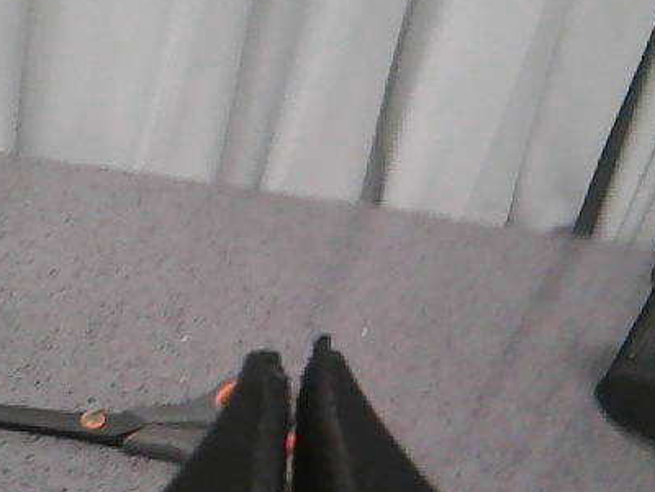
**Question:** Quick sanity check: is the scissors seen at (85, 420) closer than 0.1m to the end effector tips? Answer yes or no.
**Answer:** No

